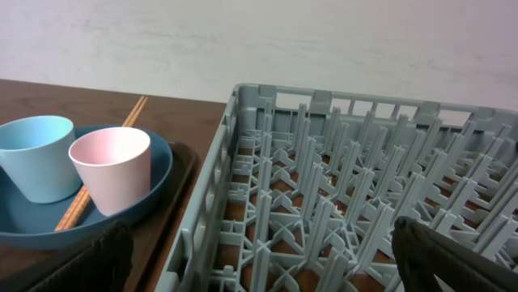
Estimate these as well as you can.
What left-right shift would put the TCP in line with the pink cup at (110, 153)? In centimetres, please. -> 17.1 centimetres left
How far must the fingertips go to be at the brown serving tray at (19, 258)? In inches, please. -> 11.3 inches
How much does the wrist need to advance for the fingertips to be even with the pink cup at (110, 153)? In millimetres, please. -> 199 millimetres
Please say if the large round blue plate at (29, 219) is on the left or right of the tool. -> Left
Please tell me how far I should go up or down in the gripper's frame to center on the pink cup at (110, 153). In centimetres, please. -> 6.4 centimetres down
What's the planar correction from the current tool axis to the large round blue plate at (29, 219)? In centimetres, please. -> 25.1 centimetres left, then 12.2 centimetres down
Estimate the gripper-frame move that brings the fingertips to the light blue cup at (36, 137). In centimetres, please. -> 25.8 centimetres left, then 4.7 centimetres down, then 20.6 centimetres forward
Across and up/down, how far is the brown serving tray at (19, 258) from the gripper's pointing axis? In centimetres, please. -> 23.0 centimetres left, then 13.2 centimetres down
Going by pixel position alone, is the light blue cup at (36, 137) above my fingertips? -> Yes
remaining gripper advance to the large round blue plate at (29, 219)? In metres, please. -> 0.153 metres
